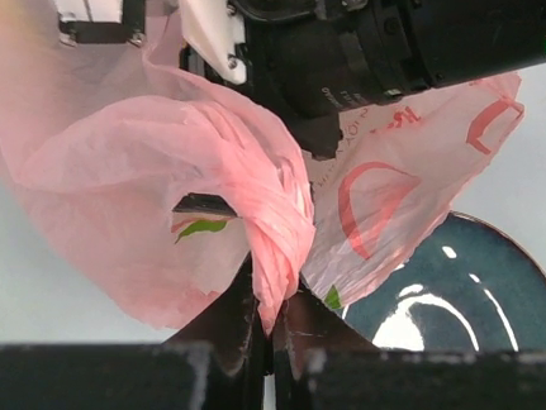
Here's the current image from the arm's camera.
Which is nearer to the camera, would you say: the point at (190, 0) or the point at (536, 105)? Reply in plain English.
The point at (190, 0) sits closer.

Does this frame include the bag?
yep

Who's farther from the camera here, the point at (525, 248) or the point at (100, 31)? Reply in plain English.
It's the point at (525, 248).

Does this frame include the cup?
nope

